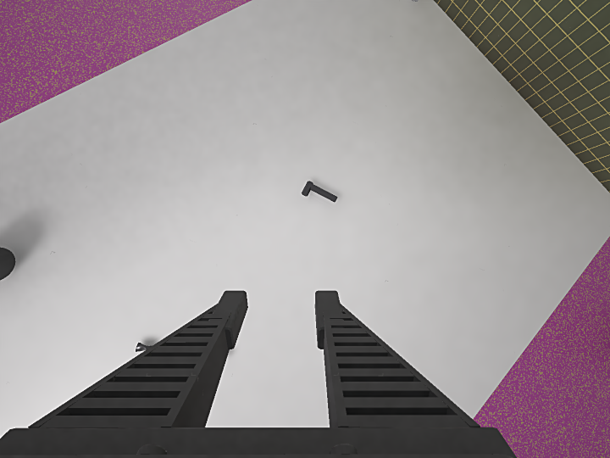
What is the distance between the camera and the spot at pixel column 87, row 90?
~29cm

From the viewpoint of this shot, is the hex key at pixel column 318, row 191 under 70cm away?
yep

Please compare the spot at pixel column 158, row 231 and the spot at pixel column 176, row 21 and say which is nearer to the camera.
the spot at pixel column 158, row 231

Which is closest to the camera between the spot at pixel column 276, row 377 and the spot at pixel column 372, row 93?
the spot at pixel column 276, row 377

Please report the distance between the lens and the spot at pixel column 24, row 148.
~27cm

Tell me the distance between the hex key at pixel column 318, row 191 and the spot at pixel column 276, row 377.
~24cm

is the spot at pixel column 175, row 83 closer than 70cm to the camera
yep

